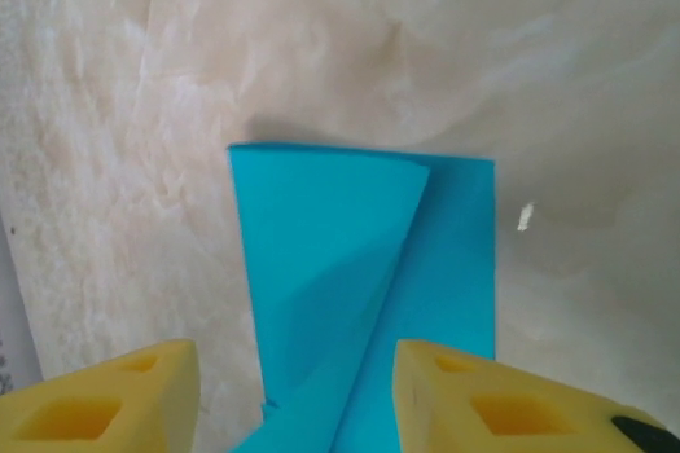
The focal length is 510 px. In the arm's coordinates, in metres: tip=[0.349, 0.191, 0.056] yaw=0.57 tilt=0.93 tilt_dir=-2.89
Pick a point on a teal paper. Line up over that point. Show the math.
Teal paper: at (369, 243)
Going straight down, the gripper lands at: (449, 295)
Gap right in the image ≈ -0.025 m
Gap up in the image ≈ 0.006 m
Image right, in the arm's axes = (cos(yaw), sin(yaw)) = (cos(0.57), sin(0.57)) = (0.842, 0.540)
Image up, in the arm's axes = (-sin(yaw), cos(yaw)) = (-0.540, 0.842)
Move = gap right × image right + gap up × image up = -0.025 × (0.842, 0.540) + 0.006 × (-0.540, 0.842) = (-0.024, -0.008) m
Goal = tip + move = (0.349, 0.191) + (-0.024, -0.008) = (0.325, 0.183) m
Distance to move = √((-0.024)² + (-0.008)²) = 0.025 m
Lined up before the move (within 0.02 m)? 0.025 ≥ 0.02, so no
